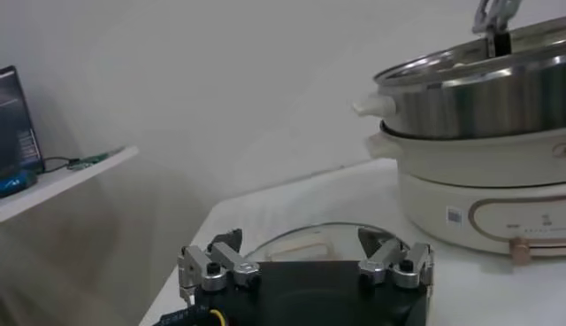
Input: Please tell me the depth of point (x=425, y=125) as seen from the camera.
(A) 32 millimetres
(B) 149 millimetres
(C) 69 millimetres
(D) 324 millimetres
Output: (D)
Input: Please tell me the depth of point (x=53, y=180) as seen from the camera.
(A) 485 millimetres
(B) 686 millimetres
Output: (A)
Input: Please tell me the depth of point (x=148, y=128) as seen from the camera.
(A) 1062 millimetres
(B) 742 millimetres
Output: (B)
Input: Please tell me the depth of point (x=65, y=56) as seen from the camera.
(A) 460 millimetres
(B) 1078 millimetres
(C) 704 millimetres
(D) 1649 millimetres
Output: (C)
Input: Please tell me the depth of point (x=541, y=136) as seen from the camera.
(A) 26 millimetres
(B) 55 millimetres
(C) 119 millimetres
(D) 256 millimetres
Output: (D)
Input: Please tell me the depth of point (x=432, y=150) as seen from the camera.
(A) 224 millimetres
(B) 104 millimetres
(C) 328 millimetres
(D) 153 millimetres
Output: (C)
